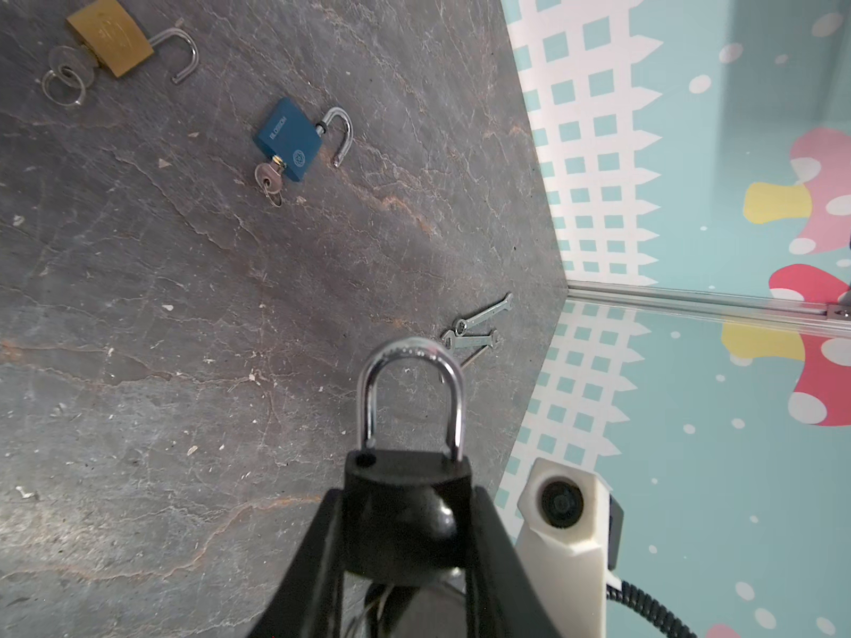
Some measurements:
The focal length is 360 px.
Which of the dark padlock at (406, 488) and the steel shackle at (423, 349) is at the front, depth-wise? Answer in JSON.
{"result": "dark padlock"}

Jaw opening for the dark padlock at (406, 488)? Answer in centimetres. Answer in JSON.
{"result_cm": 3.1}

